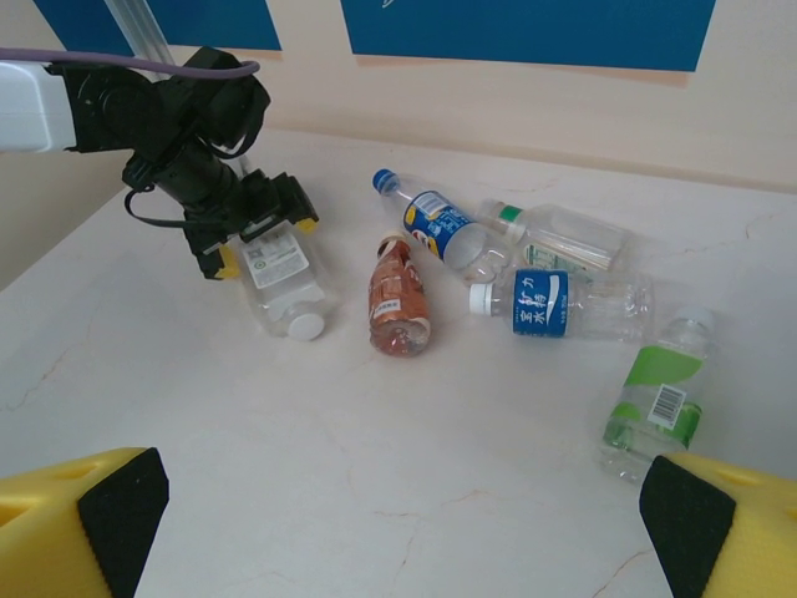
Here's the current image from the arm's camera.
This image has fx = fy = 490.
### Out of the green label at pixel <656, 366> and the blue Pocari Sweat bottle at pixel <468, 248>, which is the smaller object in actual size? Return JSON.
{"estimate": "green label"}

### Toward the blue Pocari Sweat bottle at pixel <468, 248>: must the green label shift left or right in the frame? Return JSON.
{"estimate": "left"}

### Toward which side of the image, left or right, must the blue-labelled bottle at pixel <554, 304> move to be horizontally centred? Return JSON.
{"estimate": "left"}

### To drag the blue Pocari Sweat bottle at pixel <468, 248> across to the green label, does it go up or down in the image? Return JSON.
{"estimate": "down"}

### Would the blue-labelled bottle at pixel <554, 304> be too wide for fingers opened to 4 centimeters? Return JSON.
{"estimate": true}

